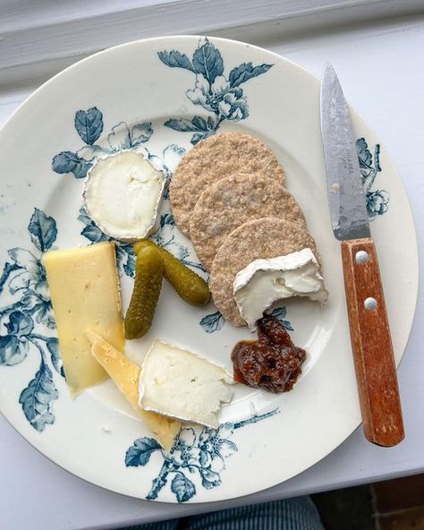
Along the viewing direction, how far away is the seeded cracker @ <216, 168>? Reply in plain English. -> The camera's distance to the seeded cracker @ <216, 168> comes out to 476 mm.
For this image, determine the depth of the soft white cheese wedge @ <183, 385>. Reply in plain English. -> The soft white cheese wedge @ <183, 385> has a depth from the camera of 473 mm.
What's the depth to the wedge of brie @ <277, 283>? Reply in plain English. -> The picture puts the wedge of brie @ <277, 283> at a depth of 461 mm.
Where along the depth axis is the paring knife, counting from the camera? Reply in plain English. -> The distance between the lens and the paring knife is 457 mm.
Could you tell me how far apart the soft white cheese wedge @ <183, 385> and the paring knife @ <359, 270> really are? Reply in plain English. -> Measured point to point, the soft white cheese wedge @ <183, 385> and the paring knife @ <359, 270> are 109 mm apart.
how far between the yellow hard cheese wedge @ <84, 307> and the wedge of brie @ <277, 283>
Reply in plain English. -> A straight line from the yellow hard cheese wedge @ <84, 307> to the wedge of brie @ <277, 283> would be 103 mm long.
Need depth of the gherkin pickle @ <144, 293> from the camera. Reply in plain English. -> The gherkin pickle @ <144, 293> has a depth from the camera of 462 mm.
